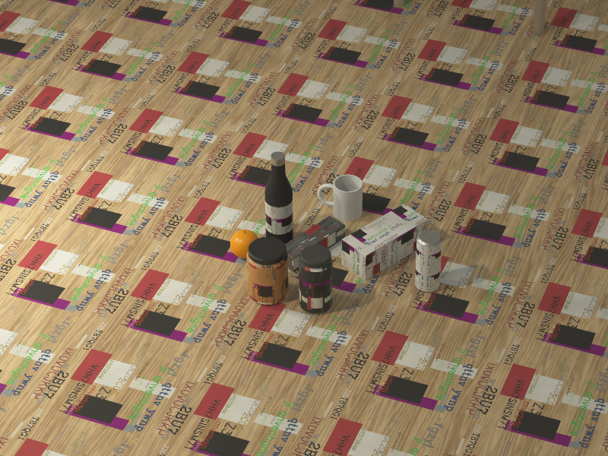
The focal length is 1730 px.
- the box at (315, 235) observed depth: 3.76 meters
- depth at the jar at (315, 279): 3.56 meters
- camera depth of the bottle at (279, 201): 3.71 meters
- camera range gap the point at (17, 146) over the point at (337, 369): 0.60 meters
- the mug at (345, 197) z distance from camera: 3.82 meters
